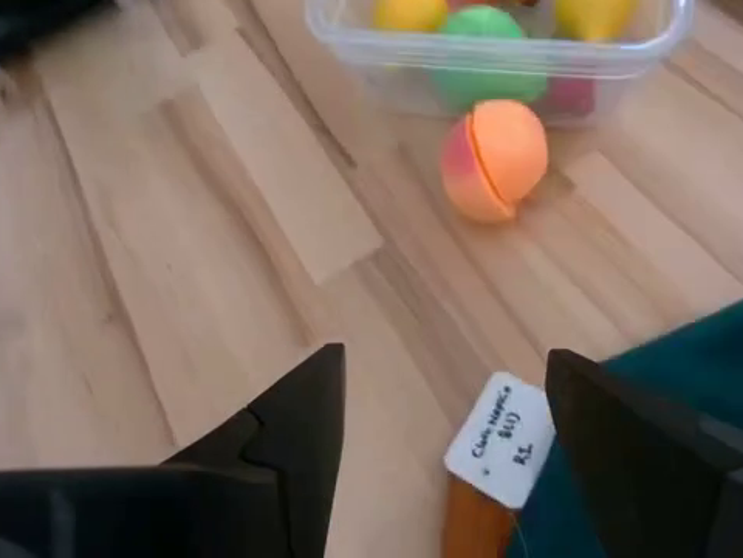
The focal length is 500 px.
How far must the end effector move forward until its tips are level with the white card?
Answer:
~0.073 m
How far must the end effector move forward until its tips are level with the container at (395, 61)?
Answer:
~0.161 m
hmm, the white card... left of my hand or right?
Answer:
right
